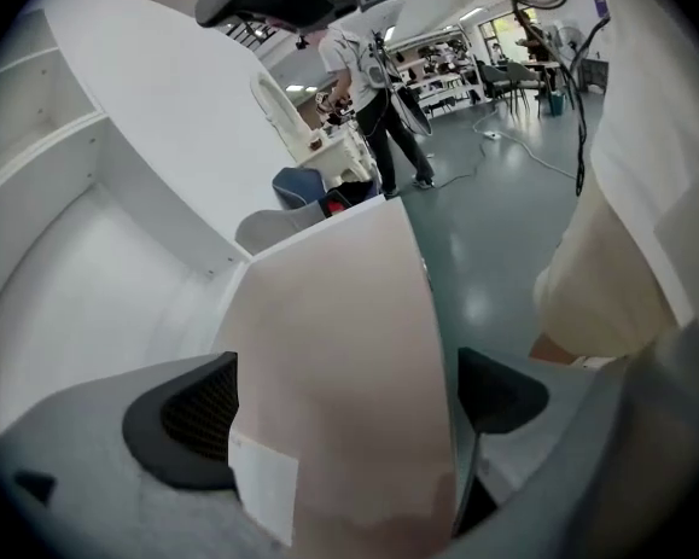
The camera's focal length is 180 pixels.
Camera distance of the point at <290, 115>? 1.299 meters
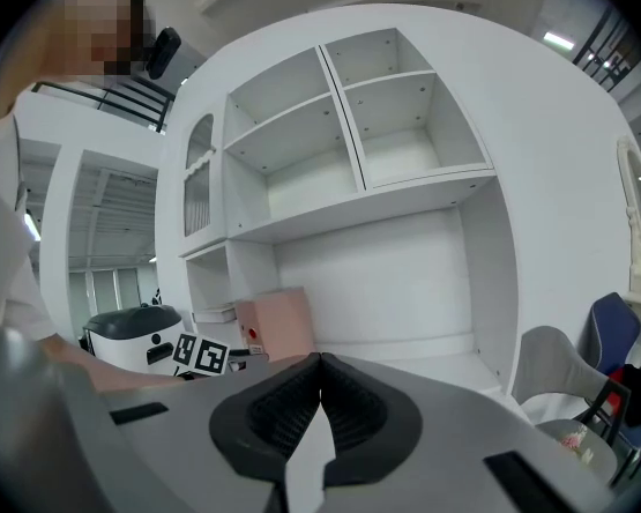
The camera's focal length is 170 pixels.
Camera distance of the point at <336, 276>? 0.623 meters
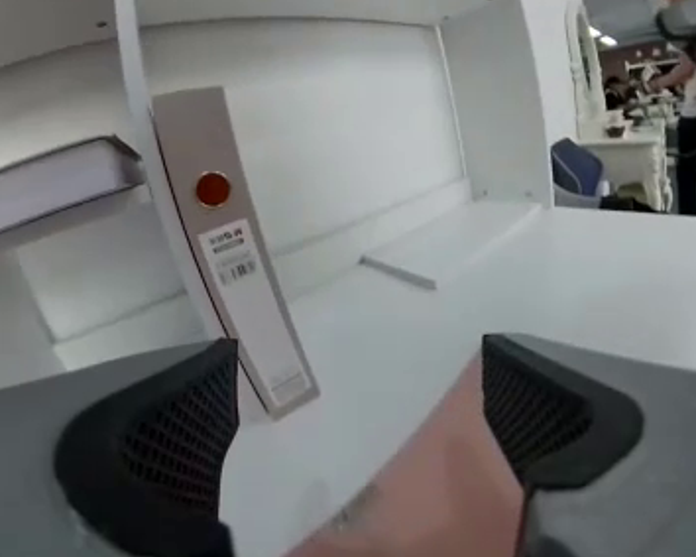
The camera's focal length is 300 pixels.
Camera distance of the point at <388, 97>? 0.559 meters
